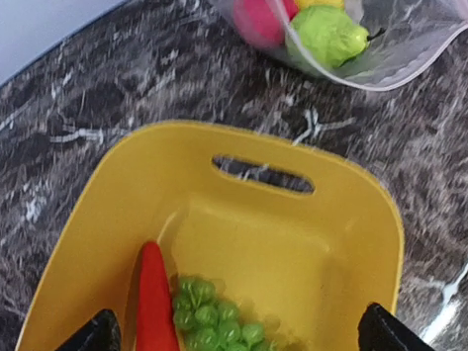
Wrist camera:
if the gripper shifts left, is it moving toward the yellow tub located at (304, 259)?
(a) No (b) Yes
(a) No
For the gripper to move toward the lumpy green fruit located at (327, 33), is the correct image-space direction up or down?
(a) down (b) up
(b) up
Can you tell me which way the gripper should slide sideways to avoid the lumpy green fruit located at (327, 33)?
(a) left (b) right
(a) left
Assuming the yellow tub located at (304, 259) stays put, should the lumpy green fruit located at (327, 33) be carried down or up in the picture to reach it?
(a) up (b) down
(b) down
